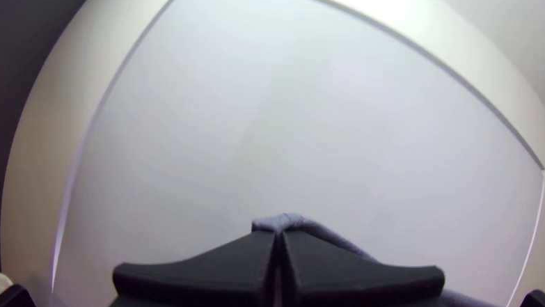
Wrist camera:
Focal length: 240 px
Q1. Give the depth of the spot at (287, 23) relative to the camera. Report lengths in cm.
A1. 70.2 cm.

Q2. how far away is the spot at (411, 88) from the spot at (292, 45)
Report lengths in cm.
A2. 40.2 cm.

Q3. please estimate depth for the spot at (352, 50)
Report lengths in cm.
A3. 68.3 cm.

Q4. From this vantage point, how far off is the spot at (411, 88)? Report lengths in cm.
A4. 66.0 cm.

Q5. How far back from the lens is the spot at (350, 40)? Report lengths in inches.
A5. 27.2 in.

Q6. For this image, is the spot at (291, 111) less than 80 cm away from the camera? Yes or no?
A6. Yes.

